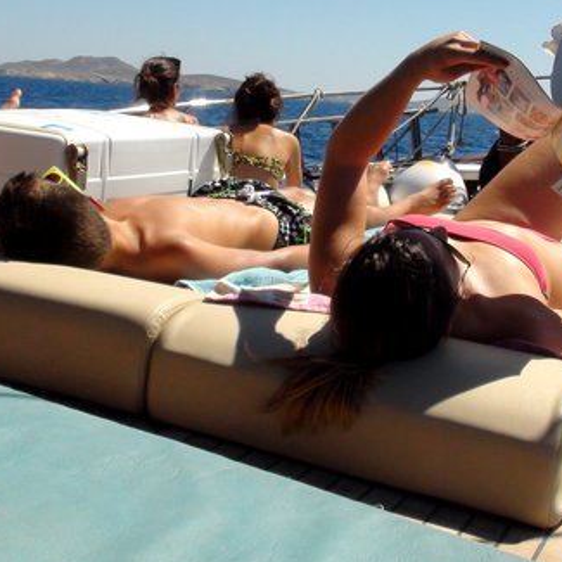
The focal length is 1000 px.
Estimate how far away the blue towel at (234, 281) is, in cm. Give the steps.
Edge pixels: (176, 284), (307, 277)
True size ≈ 39.0 cm
Apparent size = √((307 - 176)² + (284 - 277)²) = 131 px
Depth = focal length · true size / apparent size = 1000 · 39.0 / 131 = 297.7 cm
